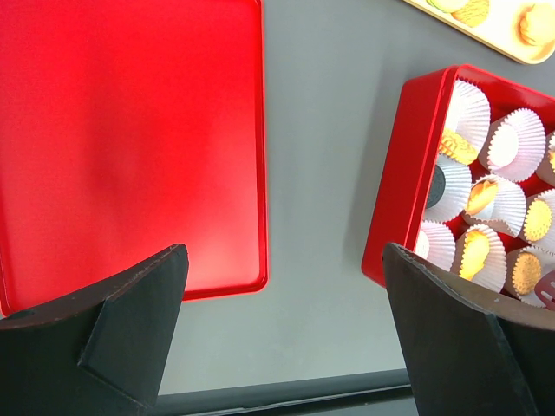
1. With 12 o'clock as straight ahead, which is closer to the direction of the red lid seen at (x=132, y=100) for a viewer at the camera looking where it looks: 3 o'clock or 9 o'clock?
9 o'clock.
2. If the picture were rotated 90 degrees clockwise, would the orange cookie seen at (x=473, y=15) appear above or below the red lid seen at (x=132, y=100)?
Below.
